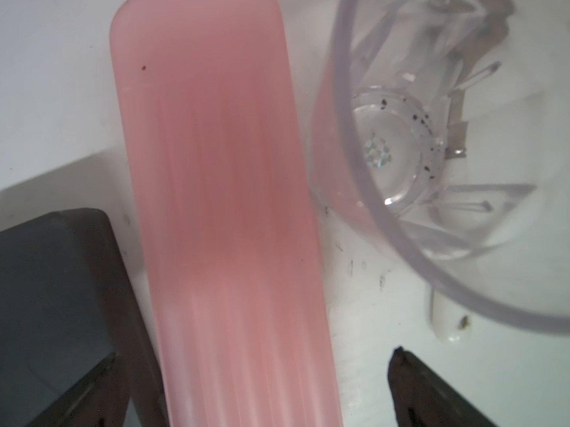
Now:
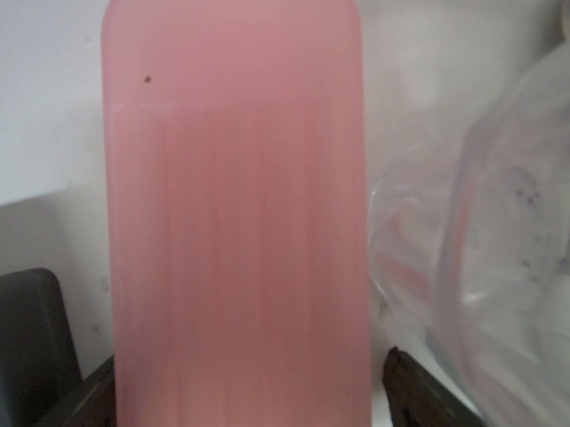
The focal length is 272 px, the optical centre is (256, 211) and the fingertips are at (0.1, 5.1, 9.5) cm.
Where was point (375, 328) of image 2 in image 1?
[319, 223]
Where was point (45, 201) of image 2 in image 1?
[92, 161]
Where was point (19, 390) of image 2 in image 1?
[97, 279]
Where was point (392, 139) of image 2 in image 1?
[316, 92]
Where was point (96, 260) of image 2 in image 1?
[130, 200]
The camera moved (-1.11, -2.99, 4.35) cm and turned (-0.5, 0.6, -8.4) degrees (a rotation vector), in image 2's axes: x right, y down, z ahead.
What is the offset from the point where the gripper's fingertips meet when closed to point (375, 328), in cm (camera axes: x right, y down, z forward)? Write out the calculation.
Match in image 1: (319, 223)
Lens distortion: small
Corrected for the turn = (319, 223) rotated by (0.5, -0.6, 8.4) degrees = (314, 229)
Shift in y = 229 - 328 = -99 px
Pixels from centre = 229 - 211 = 18 px
Depth = (focal length * move down - pixels from centre * move ahead) / shift = (272 * (-2.99) - 18 * 4.35) / (-99) = (-813.28 - 78.3) / (-99) = -891.58 / (-99) = 9.0 cm
Right of the camera: about 3.9 cm
Down from the camera: about 3.6 cm
From the fingertips = (right, down, depth) - fingertips = (3.9, 3.6, 9.0) - (0.1, 5.1, 9.5) = (3.8, -1.5, -0.5) cm
Would the fingertips close on that exact spot? maybe
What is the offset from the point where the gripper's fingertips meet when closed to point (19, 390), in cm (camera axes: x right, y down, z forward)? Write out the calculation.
Match in image 1: (97, 279)
Lens distortion: small
Corrected for the turn = (97, 279) rotated by (0.5, -0.6, 8.4) degrees = (85, 253)
Shift in y = 253 - 390 = -137 px
Pixels from centre = 253 - 211 = 42 px
Depth = (focal length * move down - pixels from centre * move ahead) / shift = (272 * (-2.99) - 42 * 4.35) / (-137) = (-813.28 - 182.7) / (-137) = -995.98 / (-137) = 7.3 cm
Right of the camera: about -6.4 cm
Down from the camera: about 4.5 cm
From the fingertips = (right, down, depth) - fingertips = (-6.4, 4.5, 7.3) - (0.1, 5.1, 9.5) = (-6.5, -0.6, -2.2) cm
Would the fingertips close on that exact spot? no
